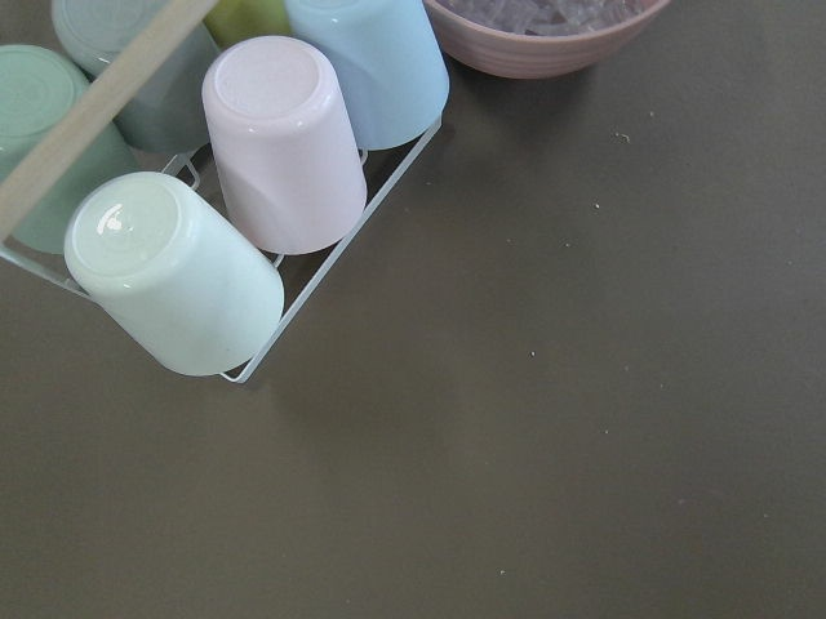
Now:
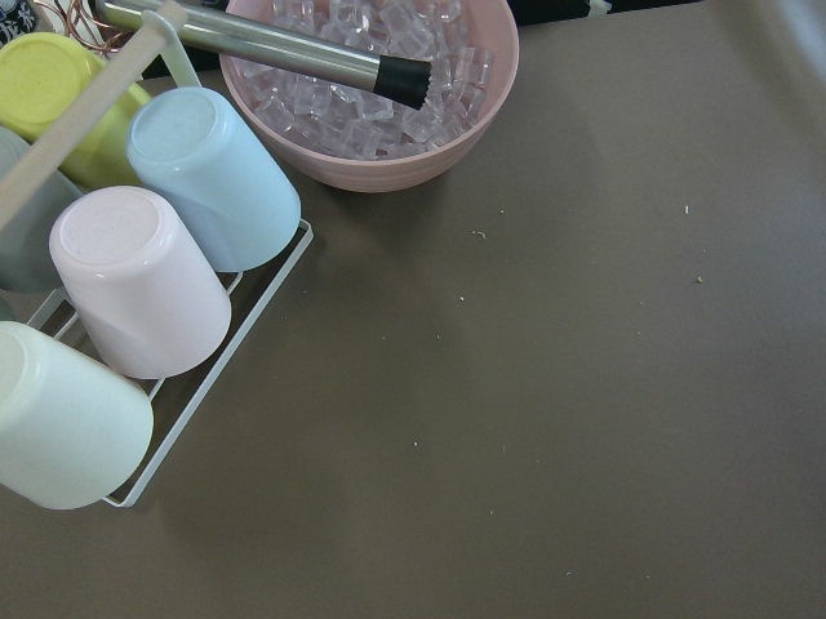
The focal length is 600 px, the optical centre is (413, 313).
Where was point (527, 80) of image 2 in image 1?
out of view
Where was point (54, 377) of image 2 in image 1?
[204, 236]
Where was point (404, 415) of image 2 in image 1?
[523, 323]
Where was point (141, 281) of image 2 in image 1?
[295, 143]
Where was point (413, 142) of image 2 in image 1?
[567, 24]
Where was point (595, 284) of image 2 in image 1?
[747, 204]
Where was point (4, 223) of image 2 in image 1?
[156, 66]
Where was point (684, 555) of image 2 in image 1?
[808, 500]
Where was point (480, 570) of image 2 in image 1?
[589, 488]
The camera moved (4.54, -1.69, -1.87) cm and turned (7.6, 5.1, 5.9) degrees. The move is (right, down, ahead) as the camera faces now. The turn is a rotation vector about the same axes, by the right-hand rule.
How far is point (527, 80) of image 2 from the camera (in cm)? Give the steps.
In image 1: out of view, so can't triangulate
Depth ≈ 50.3 cm
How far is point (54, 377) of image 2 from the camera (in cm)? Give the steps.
In image 1: (204, 236)
Lens distortion: small
With the camera's turn undone = (204, 236) rotated by (-7.6, -5.1, -5.9) degrees = (141, 340)
Parallax in x = 141 − 54 = 87 px
Pixels from centre = 141 − 413 = -272 px
Depth = (focal length × move right − pixels from centre × move ahead) / parallax = (600 × 4.54 − (-272) × (-1.87)) / 87 = (2724 − 508.64) / 87 = 2215.36 / 87 = 25.5 cm
